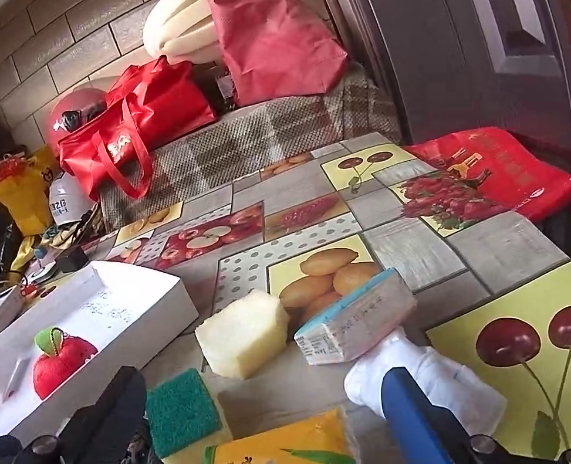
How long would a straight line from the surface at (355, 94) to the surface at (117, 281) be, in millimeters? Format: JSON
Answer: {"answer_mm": 572}
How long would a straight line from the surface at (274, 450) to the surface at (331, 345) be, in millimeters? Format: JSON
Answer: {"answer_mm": 56}
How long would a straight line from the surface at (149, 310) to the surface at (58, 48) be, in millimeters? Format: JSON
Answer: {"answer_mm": 1195}
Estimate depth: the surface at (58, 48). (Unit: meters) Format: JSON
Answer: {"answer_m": 0.962}
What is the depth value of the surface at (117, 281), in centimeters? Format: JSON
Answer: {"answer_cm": 42.2}
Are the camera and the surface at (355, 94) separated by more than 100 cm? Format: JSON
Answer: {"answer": false}
